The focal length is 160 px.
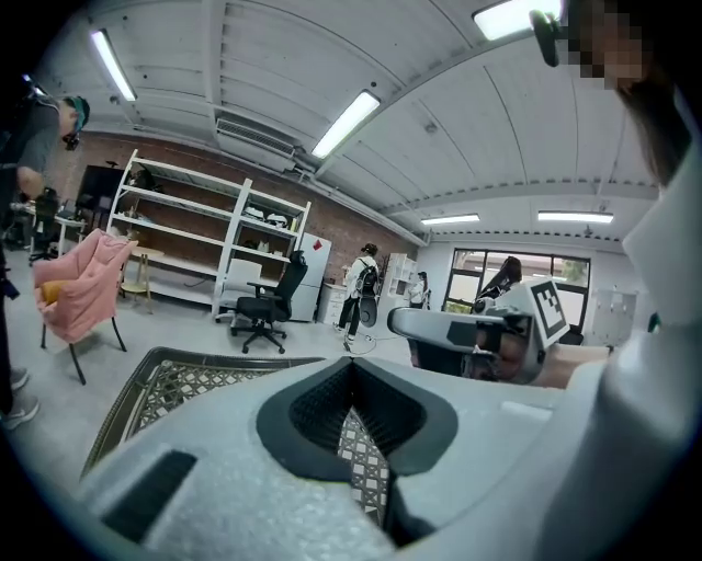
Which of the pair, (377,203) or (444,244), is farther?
(444,244)

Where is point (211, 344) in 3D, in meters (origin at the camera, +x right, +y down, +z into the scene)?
(-1.434, 0.694, 1.324)

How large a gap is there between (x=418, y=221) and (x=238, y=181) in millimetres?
4224

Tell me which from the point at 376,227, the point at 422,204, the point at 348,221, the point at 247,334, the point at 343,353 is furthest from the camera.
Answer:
the point at 376,227

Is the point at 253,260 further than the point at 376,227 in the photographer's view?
No

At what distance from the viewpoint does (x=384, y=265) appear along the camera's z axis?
14.648 feet

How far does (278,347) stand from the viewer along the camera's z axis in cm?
173.5

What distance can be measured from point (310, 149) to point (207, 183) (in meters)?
1.738

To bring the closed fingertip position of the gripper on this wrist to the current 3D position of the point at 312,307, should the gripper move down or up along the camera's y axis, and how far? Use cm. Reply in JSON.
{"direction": "down", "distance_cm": 48.6}

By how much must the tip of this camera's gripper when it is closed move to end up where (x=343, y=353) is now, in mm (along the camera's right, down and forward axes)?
(-111, 984, 2011)

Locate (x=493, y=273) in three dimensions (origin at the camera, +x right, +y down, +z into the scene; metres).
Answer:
(3.715, -0.096, 3.573)

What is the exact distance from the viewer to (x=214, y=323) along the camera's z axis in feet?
5.654

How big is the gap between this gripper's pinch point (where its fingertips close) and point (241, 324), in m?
2.342

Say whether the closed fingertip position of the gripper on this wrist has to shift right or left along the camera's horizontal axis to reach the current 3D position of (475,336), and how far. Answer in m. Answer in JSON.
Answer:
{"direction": "right", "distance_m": 0.090}

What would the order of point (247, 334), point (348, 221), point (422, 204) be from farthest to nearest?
point (348, 221)
point (422, 204)
point (247, 334)

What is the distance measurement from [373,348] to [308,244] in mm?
1976

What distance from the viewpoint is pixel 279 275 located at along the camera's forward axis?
2929 millimetres

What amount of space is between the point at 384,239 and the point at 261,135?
353.9 cm

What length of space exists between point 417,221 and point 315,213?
2.703 m

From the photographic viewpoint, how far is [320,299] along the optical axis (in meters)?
3.314

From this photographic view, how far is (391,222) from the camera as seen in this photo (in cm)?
380.1

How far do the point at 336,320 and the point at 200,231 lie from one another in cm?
295.8

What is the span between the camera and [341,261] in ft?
12.291

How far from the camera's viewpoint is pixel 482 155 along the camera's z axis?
149.1 centimetres

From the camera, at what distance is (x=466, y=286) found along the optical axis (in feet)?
13.430

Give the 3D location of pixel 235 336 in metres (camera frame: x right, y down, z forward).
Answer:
(-1.356, 0.702, 1.641)

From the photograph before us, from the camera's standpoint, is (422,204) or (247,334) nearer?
(247,334)
